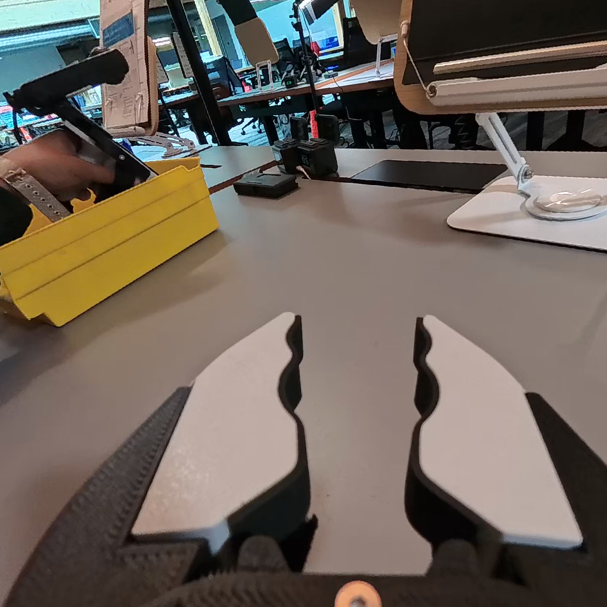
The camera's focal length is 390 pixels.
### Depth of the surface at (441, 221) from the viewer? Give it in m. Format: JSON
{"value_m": 0.459}

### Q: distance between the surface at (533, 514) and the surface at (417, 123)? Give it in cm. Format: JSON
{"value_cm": 232.7}

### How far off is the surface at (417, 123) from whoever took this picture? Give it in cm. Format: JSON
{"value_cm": 208.8}

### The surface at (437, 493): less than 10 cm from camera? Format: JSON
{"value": true}

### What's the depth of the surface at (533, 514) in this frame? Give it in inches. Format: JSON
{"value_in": 2.3}

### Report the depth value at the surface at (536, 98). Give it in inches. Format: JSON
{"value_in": 11.9}

